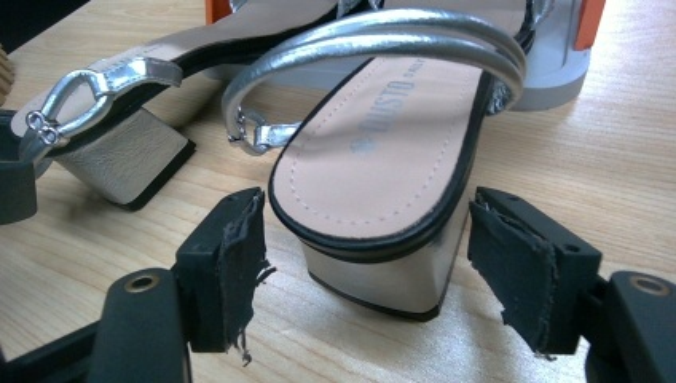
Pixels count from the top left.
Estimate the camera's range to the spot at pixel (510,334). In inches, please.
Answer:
about 4.2 inches
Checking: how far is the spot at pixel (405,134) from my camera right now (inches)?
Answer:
about 3.6 inches
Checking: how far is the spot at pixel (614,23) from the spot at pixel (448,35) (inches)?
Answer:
about 6.8 inches
